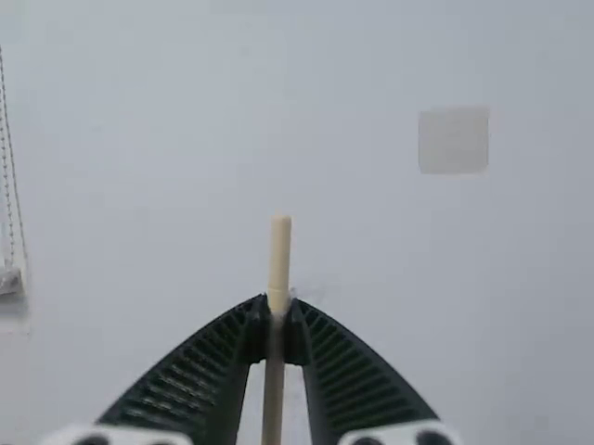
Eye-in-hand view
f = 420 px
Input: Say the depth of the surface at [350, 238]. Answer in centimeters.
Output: 38.3 cm.
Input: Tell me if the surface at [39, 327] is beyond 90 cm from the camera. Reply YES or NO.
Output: NO.
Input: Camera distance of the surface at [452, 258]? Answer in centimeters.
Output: 36.1 cm.
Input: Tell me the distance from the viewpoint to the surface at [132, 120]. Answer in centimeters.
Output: 41.7 cm.
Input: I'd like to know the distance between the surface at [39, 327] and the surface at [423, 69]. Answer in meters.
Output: 0.476 m.
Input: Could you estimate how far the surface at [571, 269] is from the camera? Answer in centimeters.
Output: 32.9 cm.
